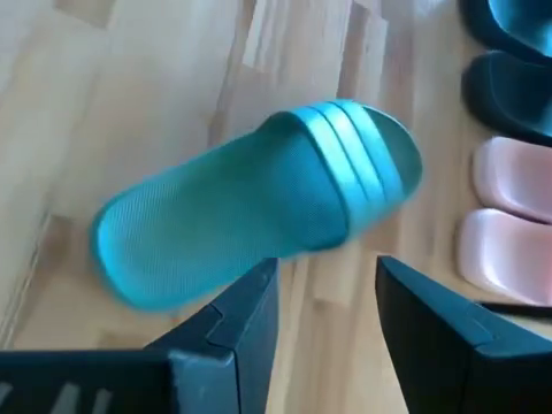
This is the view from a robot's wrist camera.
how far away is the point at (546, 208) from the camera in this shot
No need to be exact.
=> 0.40 m
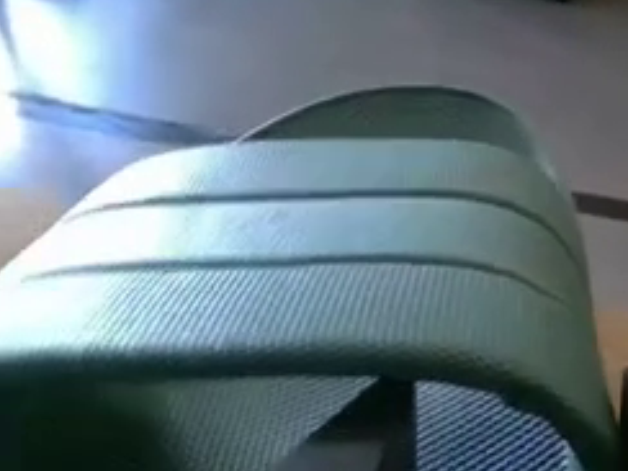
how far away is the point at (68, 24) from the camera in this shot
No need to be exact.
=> 2.58 m
